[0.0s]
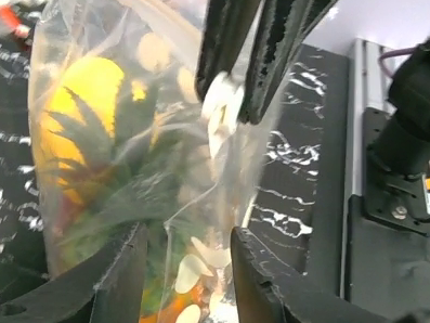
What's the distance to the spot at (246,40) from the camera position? 12 centimetres.
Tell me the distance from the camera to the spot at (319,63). 66 centimetres.
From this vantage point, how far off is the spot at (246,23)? 11 centimetres.
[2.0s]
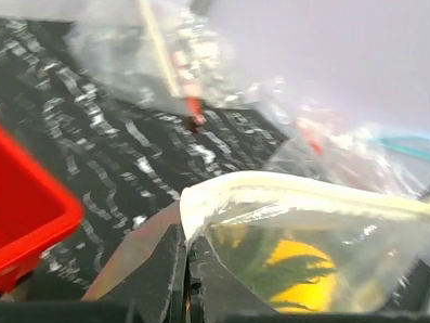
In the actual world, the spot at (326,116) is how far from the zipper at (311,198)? 72 centimetres.
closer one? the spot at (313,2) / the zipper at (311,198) The zipper at (311,198).
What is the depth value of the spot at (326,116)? 86 centimetres.
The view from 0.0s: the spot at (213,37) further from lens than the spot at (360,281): No.
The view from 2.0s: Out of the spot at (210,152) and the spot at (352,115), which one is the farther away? The spot at (352,115).
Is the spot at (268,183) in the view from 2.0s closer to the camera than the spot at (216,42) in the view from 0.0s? No.
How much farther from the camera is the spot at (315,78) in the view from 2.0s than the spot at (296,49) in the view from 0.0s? 74 centimetres.
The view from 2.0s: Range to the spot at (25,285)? 34 centimetres.
